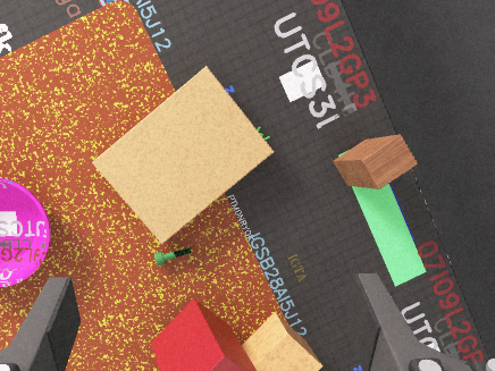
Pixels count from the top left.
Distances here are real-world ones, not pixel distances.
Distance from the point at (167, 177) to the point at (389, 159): 16.4 cm
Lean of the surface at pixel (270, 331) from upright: 0°
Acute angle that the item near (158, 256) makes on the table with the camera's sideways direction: 15°
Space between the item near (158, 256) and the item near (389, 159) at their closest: 13.9 cm
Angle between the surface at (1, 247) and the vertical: 90°
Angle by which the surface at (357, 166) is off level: 90°
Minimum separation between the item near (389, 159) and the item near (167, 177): 5.4 cm
